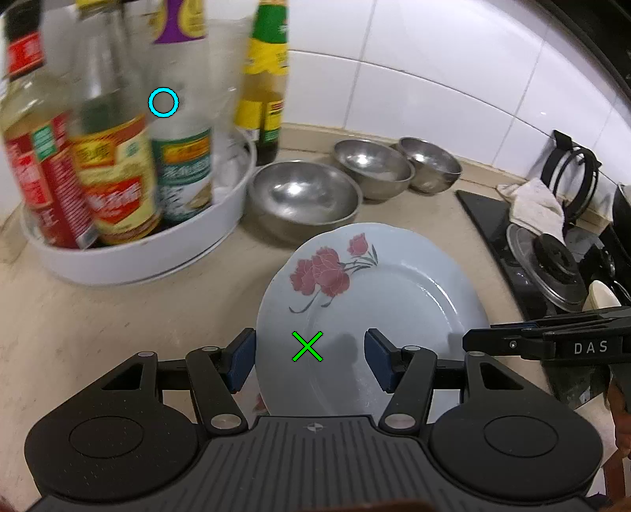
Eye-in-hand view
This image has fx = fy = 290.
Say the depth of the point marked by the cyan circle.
That's 179 millimetres.
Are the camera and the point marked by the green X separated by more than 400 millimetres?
no
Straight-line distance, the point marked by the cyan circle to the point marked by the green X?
Somewhere around 204 millimetres.
